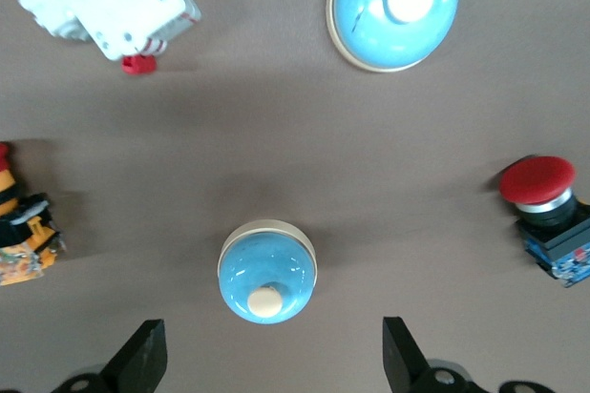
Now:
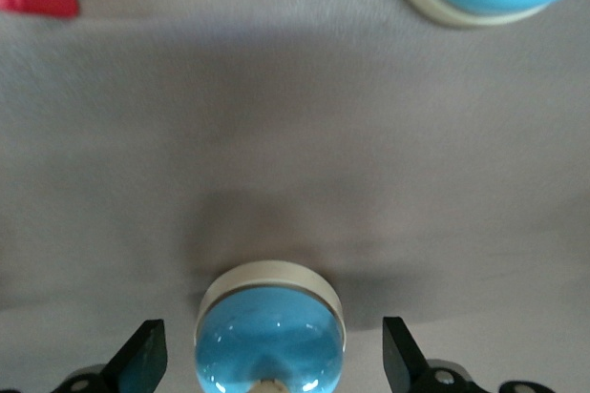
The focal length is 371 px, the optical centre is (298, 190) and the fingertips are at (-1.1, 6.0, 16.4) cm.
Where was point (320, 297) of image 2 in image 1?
[299, 240]
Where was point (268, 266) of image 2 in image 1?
[265, 221]
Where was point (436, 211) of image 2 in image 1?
[372, 185]
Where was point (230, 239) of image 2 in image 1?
[241, 204]
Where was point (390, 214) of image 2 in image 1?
[343, 187]
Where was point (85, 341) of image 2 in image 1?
[142, 278]
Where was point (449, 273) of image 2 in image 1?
[384, 227]
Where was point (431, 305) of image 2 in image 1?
[373, 251]
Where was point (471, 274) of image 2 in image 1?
[399, 228]
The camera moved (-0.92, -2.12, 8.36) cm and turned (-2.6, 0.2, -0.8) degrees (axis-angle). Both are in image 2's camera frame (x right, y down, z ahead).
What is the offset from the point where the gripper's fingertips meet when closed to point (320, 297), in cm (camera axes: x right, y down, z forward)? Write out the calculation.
Same point in image 1: (299, 240)
Lens distortion: small
Corrected for the turn = (299, 240) rotated by (2.6, -0.2, 0.8) degrees = (297, 223)
Parallax in y = 223 - 297 = -74 px
Pixels from centre = 223 - 190 = 33 px
Depth = (focal length * move down - pixels from centre * move ahead) / parallax = (371 * (-2.12) - 33 * 8.36) / (-74) = (-786.52 - 275.88) / (-74) = -1062.4 / (-74) = 14.4 cm
Right of the camera = (x - centre x) * depth / focal length = (320 - 298) * 14.4 / 371 = 0.9 cm
Down from the camera = (y - centre y) * depth / focal length = (297 - 190) * 14.4 / 371 = 4.2 cm
Offset = (right, down, depth) - fingertips = (0.9, 4.2, 14.4) - (-1.1, 6.0, 16.4) = (2.0, -1.8, -2.0) cm
Between the fingers? no
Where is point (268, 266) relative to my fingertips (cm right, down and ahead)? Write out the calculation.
Same point in image 1: (265, 221)
Lens distortion: small
Corrected for the turn = (265, 221) rotated by (2.6, -0.2, 0.8) degrees = (263, 204)
Parallax in y = 204 - 266 = -62 px
Pixels from centre = 204 - 190 = 14 px
Depth = (focal length * move down - pixels from centre * move ahead) / parallax = (371 * (-2.12) - 14 * 8.36) / (-62) = (-786.52 - 117.04) / (-62) = -903.56 / (-62) = 14.6 cm
Right of the camera = (x - centre x) * depth / focal length = (268 - 298) * 14.6 / 371 = -1.2 cm
Down from the camera = (y - centre y) * depth / focal length = (266 - 190) * 14.6 / 371 = 3.0 cm
Offset = (right, down, depth) - fingertips = (-1.2, 3.0, 14.6) - (-1.1, 6.0, 16.4) = (-0.1, -3.0, -1.8) cm
Between the fingers? no
